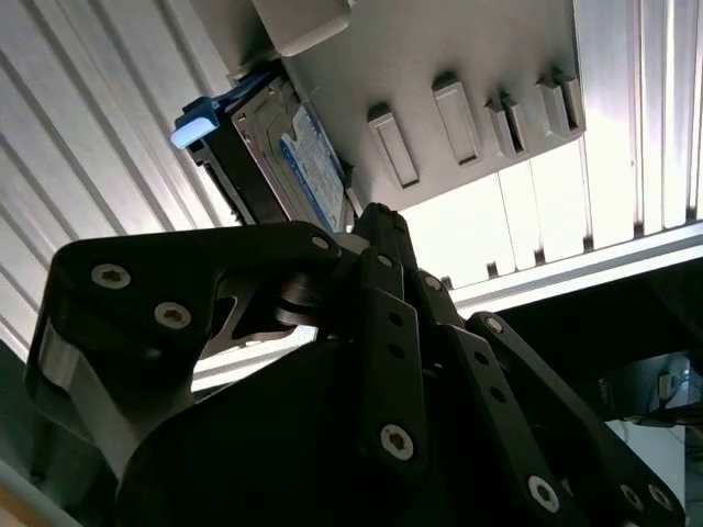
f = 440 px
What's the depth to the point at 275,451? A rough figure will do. About 6 cm from the camera.
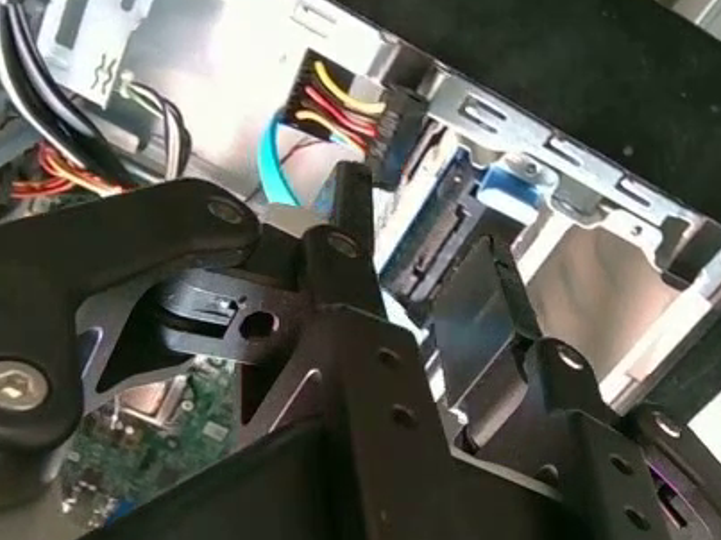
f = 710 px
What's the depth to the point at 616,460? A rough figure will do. About 9 cm from the camera.
